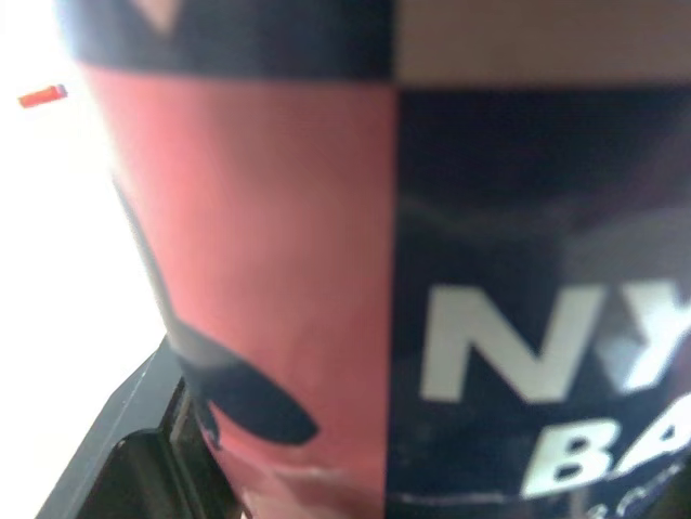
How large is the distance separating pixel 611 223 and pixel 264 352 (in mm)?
37

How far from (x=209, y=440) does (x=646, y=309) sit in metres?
0.059

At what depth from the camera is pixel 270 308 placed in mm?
46

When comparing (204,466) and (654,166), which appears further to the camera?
(204,466)

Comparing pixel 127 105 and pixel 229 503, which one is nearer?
pixel 127 105

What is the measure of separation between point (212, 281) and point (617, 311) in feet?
0.138

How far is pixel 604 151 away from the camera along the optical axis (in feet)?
0.113

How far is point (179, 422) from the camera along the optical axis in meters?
0.062

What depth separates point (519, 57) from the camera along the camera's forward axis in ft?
0.105

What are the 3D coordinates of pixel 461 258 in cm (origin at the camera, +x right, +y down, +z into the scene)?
(1.1, 0.0, 3.9)

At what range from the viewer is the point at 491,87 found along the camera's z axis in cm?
3.3

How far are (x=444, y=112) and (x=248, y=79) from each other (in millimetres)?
17

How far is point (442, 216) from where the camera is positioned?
38mm

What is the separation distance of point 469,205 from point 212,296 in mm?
29

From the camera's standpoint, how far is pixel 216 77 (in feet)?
0.120

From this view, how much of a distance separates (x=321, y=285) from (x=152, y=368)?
3.9cm

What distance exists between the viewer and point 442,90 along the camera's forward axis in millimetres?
34

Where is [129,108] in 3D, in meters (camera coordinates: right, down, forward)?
(-0.021, -0.014, 0.041)

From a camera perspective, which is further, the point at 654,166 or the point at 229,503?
the point at 229,503

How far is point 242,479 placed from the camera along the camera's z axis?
62mm

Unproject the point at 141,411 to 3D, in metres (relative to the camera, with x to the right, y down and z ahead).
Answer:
(-0.029, 0.022, 0.060)
